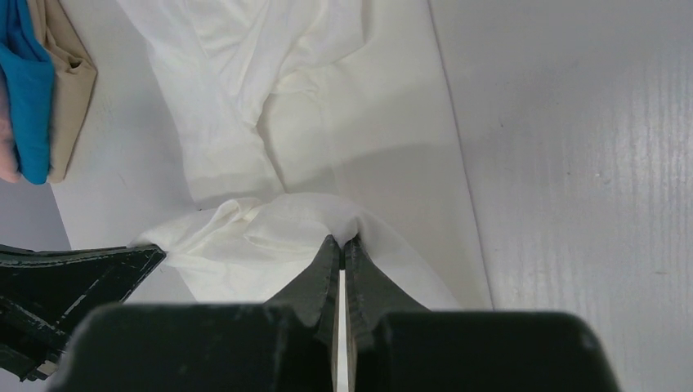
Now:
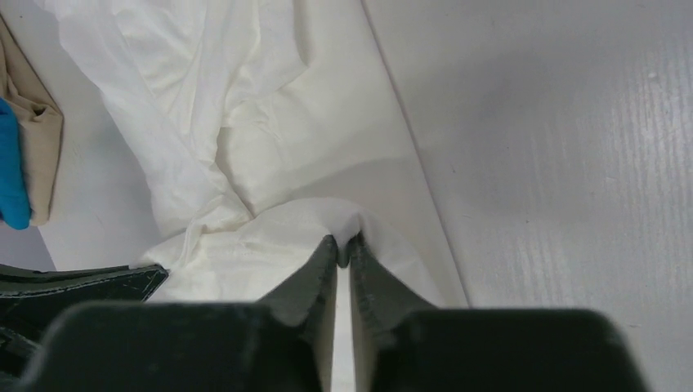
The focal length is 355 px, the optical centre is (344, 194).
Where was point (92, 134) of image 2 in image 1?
[126, 92]
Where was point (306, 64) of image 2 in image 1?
[364, 40]
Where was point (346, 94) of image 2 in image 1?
[400, 72]
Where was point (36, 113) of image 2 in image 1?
[71, 65]
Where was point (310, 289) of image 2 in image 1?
on the gripper
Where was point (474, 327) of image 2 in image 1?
on the gripper
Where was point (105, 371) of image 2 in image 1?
on the gripper
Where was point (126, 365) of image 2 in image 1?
on the gripper
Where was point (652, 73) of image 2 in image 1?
out of view
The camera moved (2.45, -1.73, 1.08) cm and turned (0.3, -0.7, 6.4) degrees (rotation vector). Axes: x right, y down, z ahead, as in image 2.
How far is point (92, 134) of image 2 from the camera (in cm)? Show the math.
Match in image 1: (126, 92)
Lens distortion: small
With the camera's turn undone = (126, 92) rotated by (-0.3, 0.7, -6.4) degrees = (122, 119)
Shift in x = 122 - 92 = 30 px
Pixels from centre = 122 - 344 = -222 px
Depth = (focal length · move right - pixels from centre · move ahead) / shift = (355 · 2.45 - (-222) · 1.08) / 30 = (869.75 - (-239.76)) / 30 = 1109.51 / 30 = 37.0 cm
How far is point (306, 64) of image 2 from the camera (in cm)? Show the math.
Match in image 1: (364, 40)
Lens distortion: small
With the camera's turn undone = (364, 40) rotated by (-0.3, 0.7, -6.4) degrees = (351, 41)
Shift in x = 351 - 306 = 45 px
Pixels from centre = 351 - 344 = 7 px
Depth = (focal length · move right - pixels from centre · move ahead) / shift = (355 · 2.45 - 7 · 1.08) / 45 = (869.75 - 7.56) / 45 = 862.19 / 45 = 19.2 cm
